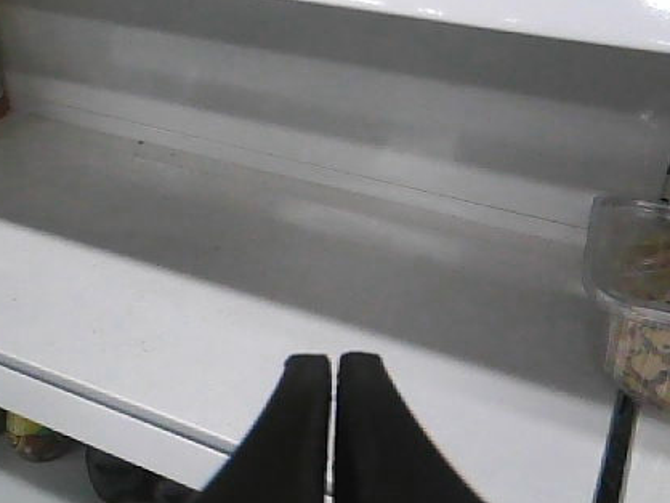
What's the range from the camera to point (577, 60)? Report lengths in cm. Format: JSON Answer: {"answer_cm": 61.0}
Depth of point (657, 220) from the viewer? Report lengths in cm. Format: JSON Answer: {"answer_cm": 54.6}
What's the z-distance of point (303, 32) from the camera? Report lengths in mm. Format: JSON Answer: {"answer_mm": 707}
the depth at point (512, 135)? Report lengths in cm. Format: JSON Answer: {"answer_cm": 66.2}
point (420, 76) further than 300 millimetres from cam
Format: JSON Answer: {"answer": true}
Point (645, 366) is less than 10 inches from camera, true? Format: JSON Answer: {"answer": false}
